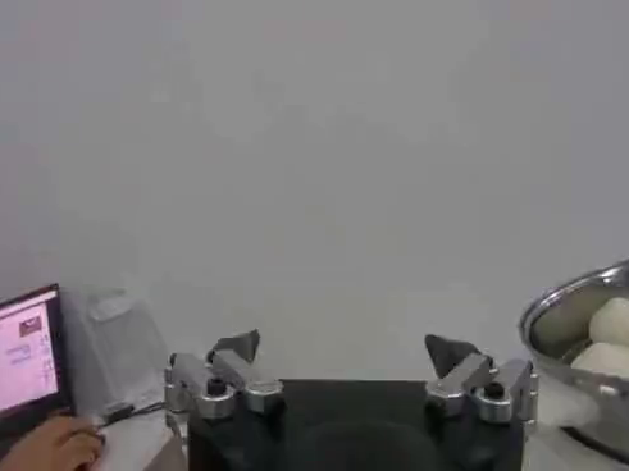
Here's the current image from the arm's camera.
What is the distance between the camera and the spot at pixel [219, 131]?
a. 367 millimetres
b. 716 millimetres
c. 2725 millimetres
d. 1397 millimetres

b. 716 millimetres

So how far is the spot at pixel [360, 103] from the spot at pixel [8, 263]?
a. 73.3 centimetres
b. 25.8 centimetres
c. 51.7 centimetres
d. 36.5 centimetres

a. 73.3 centimetres

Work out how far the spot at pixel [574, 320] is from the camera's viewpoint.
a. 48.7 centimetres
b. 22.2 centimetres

a. 48.7 centimetres

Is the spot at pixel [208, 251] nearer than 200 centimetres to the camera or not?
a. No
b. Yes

b. Yes

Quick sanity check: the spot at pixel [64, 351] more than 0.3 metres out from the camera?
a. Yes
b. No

a. Yes

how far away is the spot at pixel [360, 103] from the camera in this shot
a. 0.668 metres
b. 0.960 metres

a. 0.668 metres

